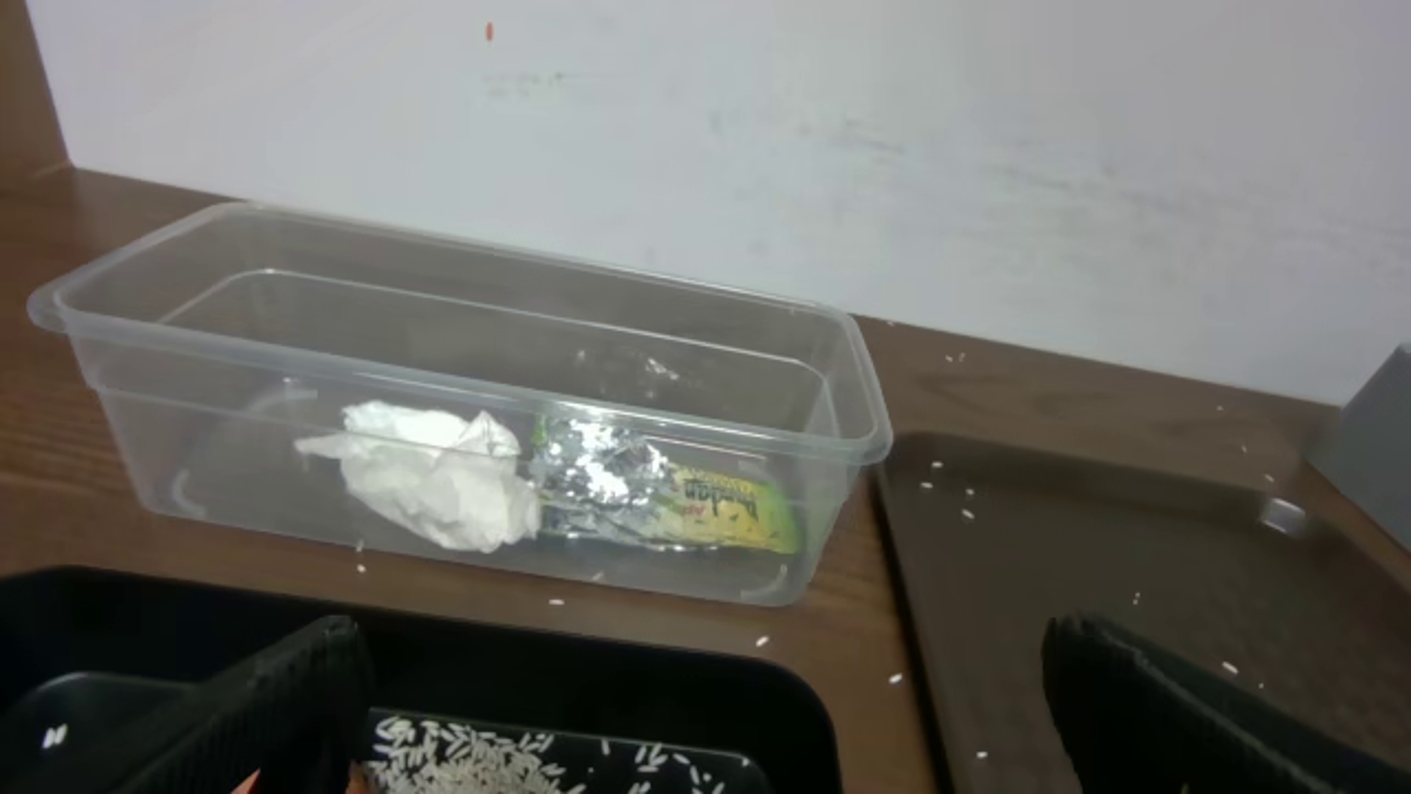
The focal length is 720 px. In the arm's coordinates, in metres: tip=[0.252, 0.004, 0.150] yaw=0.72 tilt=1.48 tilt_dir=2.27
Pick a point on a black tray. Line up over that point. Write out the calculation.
Black tray: pixel (115, 638)
Spot straight below the gripper: below the picture
Offset right in the picture ~ -0.169 m
Offset up in the picture ~ 0.094 m
Picture right, in the arm's axes = (cos(yaw), sin(yaw)) = (cos(0.72), sin(0.72)) = (0.752, 0.659)
Picture up, in the arm's axes = (-sin(yaw), cos(yaw)) = (-0.659, 0.752)
Move = offset right * picture right + offset up * picture up = -0.169 * (0.752, 0.659) + 0.094 * (-0.659, 0.752) = (-0.189, -0.041) m
Target = tip + move = (0.252, 0.004) + (-0.189, -0.041) = (0.063, -0.037) m
Distance to move = sqrt((-0.189)**2 + (-0.041)**2) = 0.193 m
Lined up before the move (within 0.02 m)? 0.193 >= 0.02, so no
